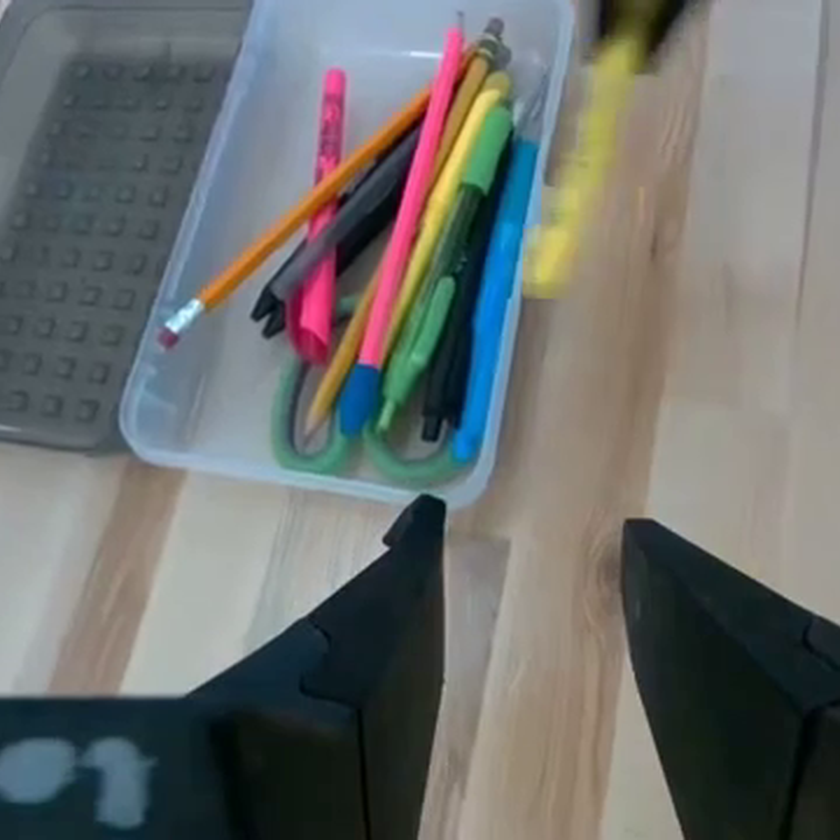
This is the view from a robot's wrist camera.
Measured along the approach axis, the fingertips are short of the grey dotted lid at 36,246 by 249 mm.
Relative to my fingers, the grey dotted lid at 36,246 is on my left.
